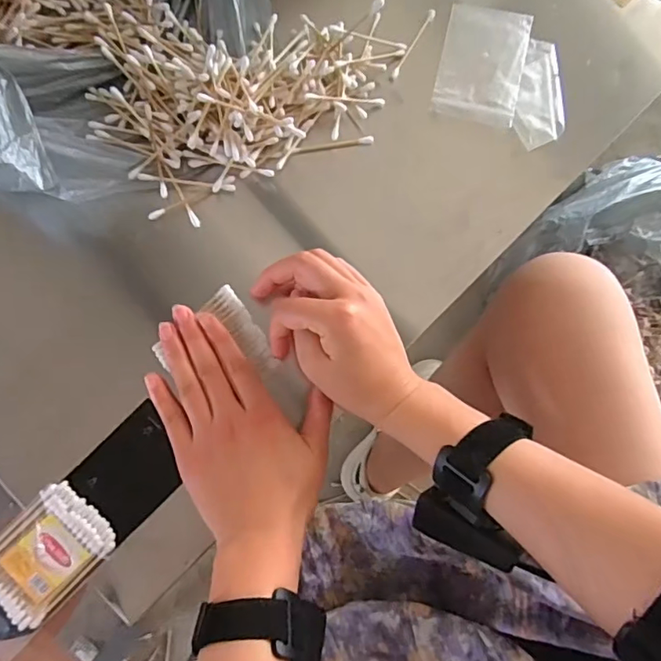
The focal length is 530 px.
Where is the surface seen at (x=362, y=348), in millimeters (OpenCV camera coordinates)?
(20, 11, 330)

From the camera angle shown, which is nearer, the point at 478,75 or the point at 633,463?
the point at 633,463

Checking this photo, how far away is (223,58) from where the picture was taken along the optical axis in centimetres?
38.3

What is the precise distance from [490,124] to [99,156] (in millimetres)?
307

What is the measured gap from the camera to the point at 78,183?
0.384 m

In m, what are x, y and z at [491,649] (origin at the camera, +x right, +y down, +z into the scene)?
(0.109, 0.218, 0.362)

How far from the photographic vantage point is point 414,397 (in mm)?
343

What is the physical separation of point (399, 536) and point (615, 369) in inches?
8.06

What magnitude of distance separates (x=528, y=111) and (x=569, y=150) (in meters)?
0.047

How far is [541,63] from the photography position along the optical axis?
17.37 inches

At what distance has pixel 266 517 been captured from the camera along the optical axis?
330mm

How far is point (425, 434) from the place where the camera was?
1.078 ft

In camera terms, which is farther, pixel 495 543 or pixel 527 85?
pixel 527 85

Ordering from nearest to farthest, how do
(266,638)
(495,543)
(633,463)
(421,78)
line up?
(266,638) < (495,543) < (633,463) < (421,78)

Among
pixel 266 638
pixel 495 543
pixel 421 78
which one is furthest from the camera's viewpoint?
pixel 421 78

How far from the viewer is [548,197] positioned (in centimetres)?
42.2

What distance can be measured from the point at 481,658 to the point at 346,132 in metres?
0.403

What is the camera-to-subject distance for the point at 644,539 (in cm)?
25.6

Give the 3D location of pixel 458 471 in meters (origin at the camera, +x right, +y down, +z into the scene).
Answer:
(0.076, 0.084, 0.314)

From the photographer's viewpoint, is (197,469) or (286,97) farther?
(286,97)

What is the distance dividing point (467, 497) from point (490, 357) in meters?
0.207

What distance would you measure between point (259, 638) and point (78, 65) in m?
0.406

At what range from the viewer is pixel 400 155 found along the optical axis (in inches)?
16.96
